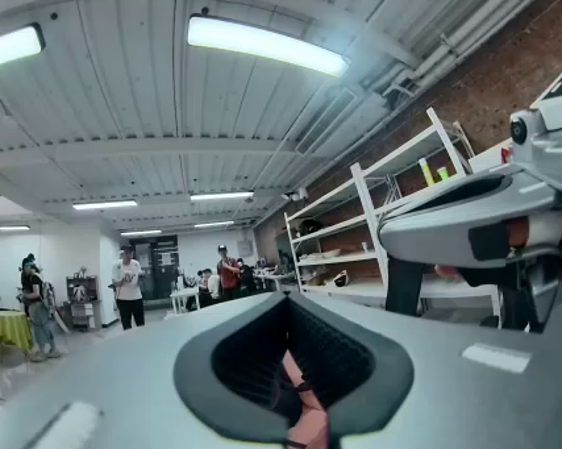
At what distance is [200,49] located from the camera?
1.215 meters

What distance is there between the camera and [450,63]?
1.153 meters

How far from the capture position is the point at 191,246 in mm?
6157

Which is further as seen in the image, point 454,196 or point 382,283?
point 382,283

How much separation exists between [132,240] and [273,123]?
586.8 centimetres

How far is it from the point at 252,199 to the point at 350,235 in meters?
2.305

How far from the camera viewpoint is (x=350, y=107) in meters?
1.947

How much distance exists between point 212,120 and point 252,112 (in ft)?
1.667

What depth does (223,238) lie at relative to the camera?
6540 millimetres

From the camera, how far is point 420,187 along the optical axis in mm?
2008

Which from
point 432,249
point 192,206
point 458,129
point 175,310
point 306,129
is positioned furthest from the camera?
point 192,206

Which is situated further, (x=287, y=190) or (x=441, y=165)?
(x=287, y=190)

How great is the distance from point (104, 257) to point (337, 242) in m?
5.714

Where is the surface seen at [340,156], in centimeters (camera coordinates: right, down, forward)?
(96.7, -109.7, 300.1)

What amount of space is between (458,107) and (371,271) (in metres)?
2.437

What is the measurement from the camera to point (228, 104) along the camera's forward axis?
1967mm

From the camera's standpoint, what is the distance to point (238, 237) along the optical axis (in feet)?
22.291

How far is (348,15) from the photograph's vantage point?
0.950 m

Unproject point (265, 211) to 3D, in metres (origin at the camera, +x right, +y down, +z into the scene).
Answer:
(-0.523, -0.429, 6.517)

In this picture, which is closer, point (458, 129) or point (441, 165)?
point (458, 129)

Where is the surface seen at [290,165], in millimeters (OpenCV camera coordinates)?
(189, -1212, 3920)

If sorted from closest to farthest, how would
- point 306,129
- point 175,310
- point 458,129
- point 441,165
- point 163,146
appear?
point 458,129, point 441,165, point 163,146, point 306,129, point 175,310

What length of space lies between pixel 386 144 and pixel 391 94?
2.271 feet
